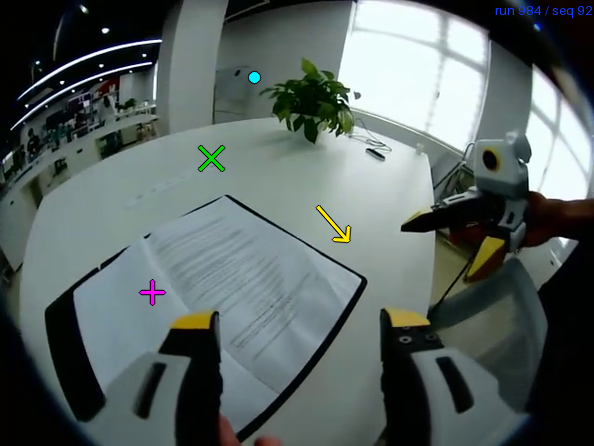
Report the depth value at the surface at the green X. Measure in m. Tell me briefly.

0.551 meters, roughly.

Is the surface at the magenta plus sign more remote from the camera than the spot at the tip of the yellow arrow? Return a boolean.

false

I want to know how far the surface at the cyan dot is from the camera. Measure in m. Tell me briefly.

That's 2.321 meters.

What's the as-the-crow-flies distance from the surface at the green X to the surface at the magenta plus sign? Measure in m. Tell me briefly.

I get 0.476 meters.

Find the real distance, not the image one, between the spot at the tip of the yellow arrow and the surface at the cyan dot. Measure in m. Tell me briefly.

It's about 3.094 meters.

